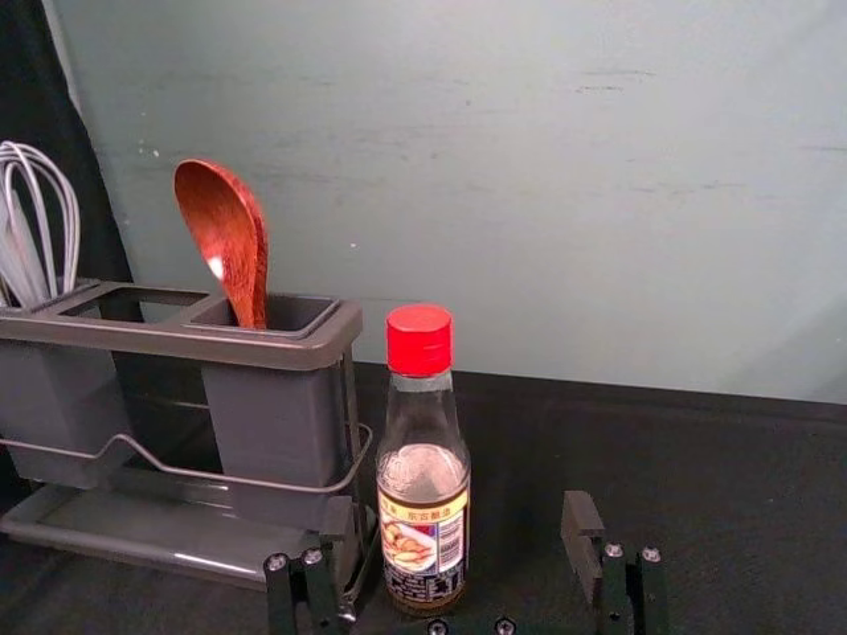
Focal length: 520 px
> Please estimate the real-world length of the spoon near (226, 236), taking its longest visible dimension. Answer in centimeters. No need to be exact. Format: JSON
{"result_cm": 8}
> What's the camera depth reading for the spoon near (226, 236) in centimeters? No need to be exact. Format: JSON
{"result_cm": 27}
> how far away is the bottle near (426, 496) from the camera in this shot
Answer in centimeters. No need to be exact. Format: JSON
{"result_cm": 24}
